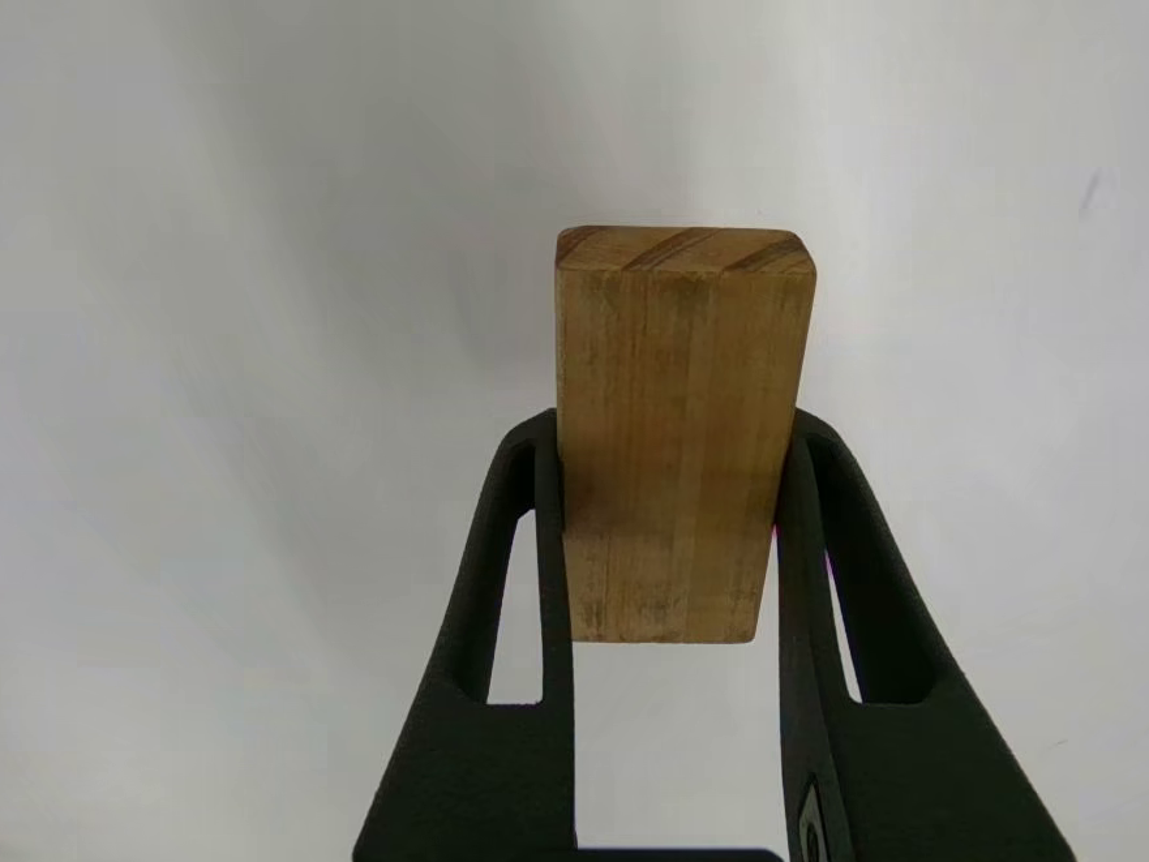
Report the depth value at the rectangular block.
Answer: about 10.6 centimetres
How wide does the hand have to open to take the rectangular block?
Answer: about 3.2 centimetres
